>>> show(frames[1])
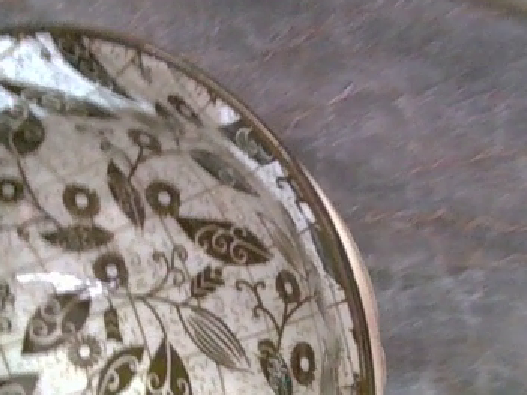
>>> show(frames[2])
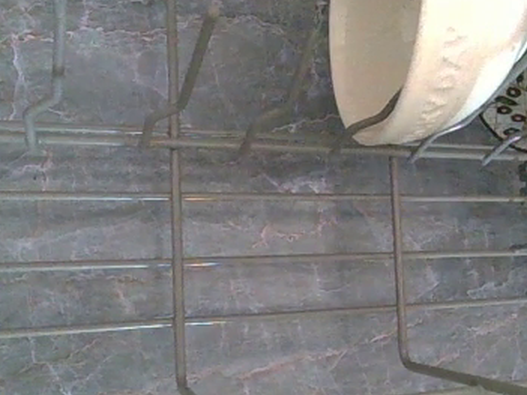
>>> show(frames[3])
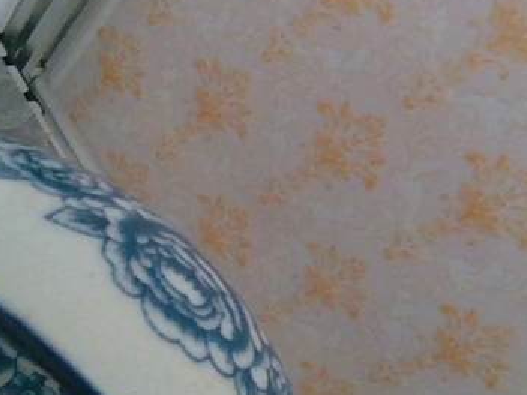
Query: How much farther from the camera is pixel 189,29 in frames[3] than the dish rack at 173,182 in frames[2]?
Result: 10.1 centimeters
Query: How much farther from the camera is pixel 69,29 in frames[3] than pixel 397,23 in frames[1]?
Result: 27.1 centimeters
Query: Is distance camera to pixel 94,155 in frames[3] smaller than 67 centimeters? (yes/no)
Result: yes
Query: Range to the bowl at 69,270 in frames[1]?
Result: 14.0 centimeters
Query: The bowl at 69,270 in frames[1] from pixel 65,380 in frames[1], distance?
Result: 2.6 centimeters
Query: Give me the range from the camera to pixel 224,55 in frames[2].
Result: 31.2 centimeters
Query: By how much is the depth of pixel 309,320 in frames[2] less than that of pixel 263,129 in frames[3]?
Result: 7.8 centimeters
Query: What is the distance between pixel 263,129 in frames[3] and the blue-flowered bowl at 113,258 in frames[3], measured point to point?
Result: 32.7 centimeters
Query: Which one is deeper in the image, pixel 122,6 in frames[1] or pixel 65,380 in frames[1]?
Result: pixel 122,6 in frames[1]
